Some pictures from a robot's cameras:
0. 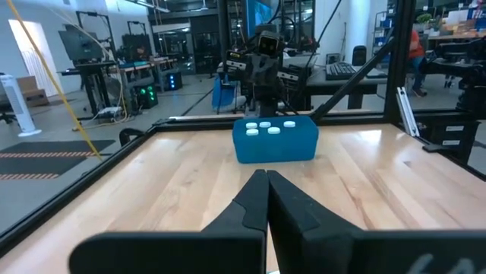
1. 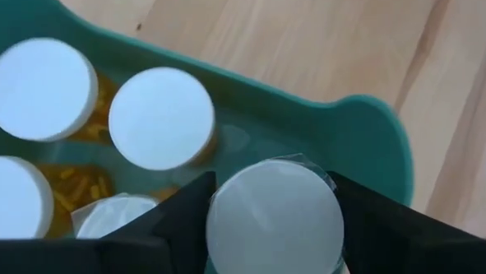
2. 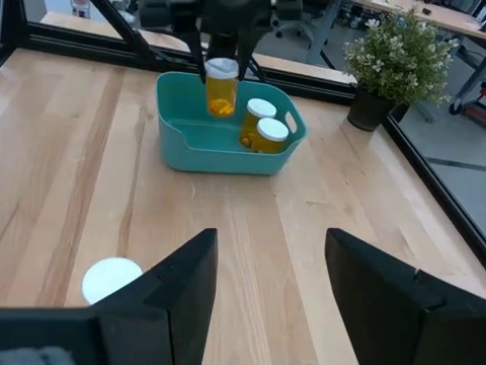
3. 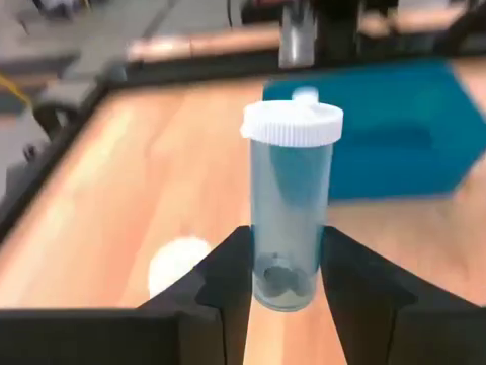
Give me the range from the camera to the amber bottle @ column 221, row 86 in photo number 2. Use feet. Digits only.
1.4

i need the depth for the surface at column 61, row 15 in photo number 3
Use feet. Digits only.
12.3

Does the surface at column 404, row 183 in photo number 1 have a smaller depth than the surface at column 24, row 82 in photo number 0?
Yes

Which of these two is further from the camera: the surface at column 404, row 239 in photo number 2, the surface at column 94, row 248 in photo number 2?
surface at column 404, row 239 in photo number 2

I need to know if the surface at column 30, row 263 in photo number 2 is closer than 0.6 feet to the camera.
No

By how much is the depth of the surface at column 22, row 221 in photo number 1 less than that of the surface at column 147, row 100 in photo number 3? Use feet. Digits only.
1.3

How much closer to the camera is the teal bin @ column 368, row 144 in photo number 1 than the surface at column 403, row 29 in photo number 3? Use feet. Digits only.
1.1

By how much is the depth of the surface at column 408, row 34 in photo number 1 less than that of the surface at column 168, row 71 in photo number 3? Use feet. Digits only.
1.1

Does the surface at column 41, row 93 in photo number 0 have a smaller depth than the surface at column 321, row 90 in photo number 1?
No

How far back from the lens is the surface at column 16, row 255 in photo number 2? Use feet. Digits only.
1.0

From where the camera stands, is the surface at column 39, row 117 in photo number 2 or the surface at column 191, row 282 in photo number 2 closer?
surface at column 191, row 282 in photo number 2

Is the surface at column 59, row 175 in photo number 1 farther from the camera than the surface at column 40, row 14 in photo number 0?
No

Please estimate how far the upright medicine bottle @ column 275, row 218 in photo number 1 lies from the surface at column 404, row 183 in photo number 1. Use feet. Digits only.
0.2

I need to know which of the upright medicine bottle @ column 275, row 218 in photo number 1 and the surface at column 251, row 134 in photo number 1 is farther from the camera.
surface at column 251, row 134 in photo number 1

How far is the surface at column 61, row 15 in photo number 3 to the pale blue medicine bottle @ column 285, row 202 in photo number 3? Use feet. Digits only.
15.0

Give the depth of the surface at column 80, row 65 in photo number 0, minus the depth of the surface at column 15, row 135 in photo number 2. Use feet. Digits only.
11.0

